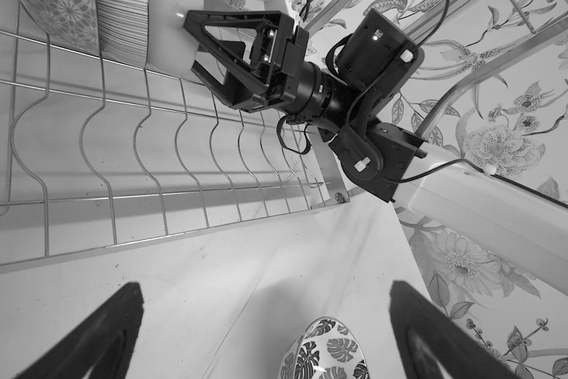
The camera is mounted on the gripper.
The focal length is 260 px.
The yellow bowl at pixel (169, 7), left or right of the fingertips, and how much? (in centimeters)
left: 8.0

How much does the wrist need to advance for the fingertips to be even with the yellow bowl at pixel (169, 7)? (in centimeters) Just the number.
17.6

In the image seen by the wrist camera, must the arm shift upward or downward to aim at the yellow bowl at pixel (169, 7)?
up

